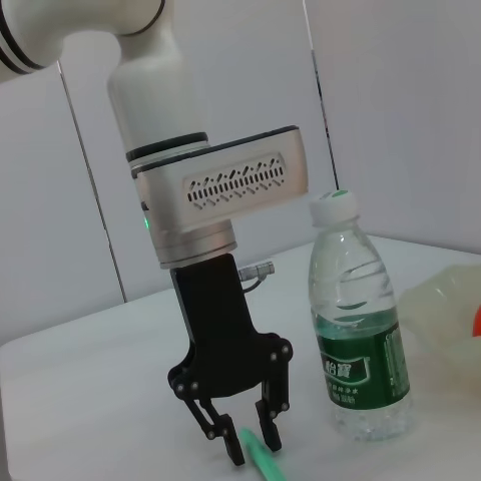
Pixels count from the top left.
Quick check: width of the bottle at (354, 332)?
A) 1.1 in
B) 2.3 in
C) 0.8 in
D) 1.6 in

B)

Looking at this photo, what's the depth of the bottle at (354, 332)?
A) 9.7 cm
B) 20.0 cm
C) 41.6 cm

C)

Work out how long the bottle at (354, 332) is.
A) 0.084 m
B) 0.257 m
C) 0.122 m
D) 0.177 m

D)

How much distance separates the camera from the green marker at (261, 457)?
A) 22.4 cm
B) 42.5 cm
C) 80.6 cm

B)

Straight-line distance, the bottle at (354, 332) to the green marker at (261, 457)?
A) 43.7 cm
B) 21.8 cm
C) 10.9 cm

C)

